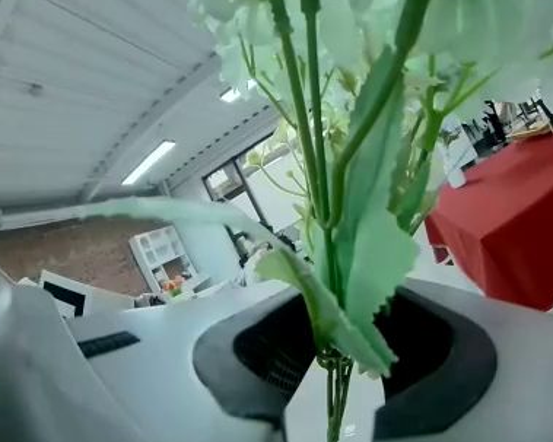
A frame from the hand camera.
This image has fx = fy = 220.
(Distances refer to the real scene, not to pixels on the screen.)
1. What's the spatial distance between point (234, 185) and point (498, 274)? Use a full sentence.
From point (234, 185) to point (498, 274) it is 4.5 m.
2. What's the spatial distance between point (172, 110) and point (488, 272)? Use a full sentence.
From point (172, 110) to point (488, 272) it is 3.1 m.
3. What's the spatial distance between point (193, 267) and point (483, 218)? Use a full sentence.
From point (193, 267) to point (483, 218) it is 5.4 m.
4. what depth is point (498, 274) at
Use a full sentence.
The depth of point (498, 274) is 0.3 m.
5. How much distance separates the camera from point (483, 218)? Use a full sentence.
The range from the camera to point (483, 218) is 0.4 m.
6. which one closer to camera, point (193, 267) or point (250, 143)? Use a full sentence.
When point (193, 267) and point (250, 143) are compared by distance to the camera, the closer is point (250, 143).
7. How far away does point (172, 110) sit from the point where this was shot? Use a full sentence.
The range from the camera to point (172, 110) is 2.5 m.
